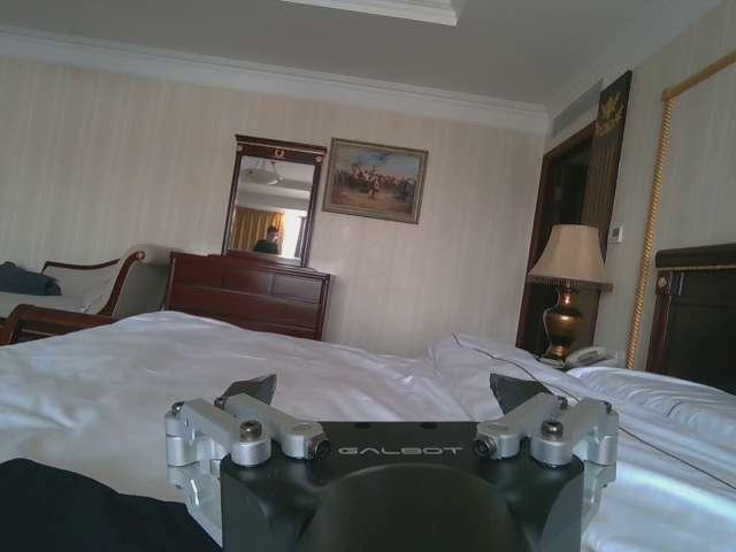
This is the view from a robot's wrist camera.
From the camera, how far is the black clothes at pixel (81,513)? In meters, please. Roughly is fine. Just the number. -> 0.4
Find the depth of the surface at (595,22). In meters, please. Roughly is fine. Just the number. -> 2.6
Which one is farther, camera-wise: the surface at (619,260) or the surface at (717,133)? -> surface at (619,260)
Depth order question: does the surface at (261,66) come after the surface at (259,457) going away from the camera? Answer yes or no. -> Yes.
